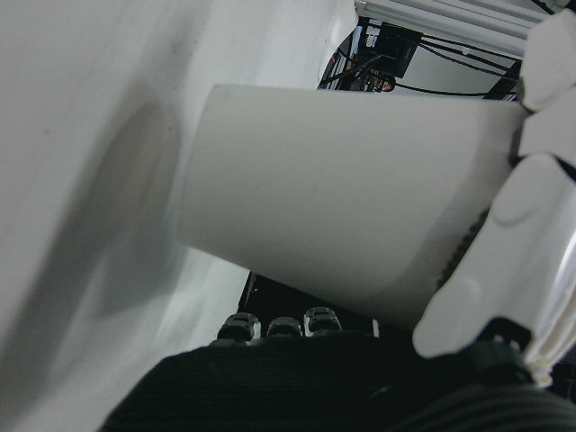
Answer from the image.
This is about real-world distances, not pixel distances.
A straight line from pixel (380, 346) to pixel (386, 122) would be 57 mm long.
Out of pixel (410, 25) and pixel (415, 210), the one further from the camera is pixel (410, 25).
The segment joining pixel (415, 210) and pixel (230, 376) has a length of 57 mm.
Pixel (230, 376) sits 87 mm from the camera.
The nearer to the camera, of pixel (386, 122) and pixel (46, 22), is pixel (46, 22).
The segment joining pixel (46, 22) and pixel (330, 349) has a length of 88 mm.
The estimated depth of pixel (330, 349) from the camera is 96 mm.
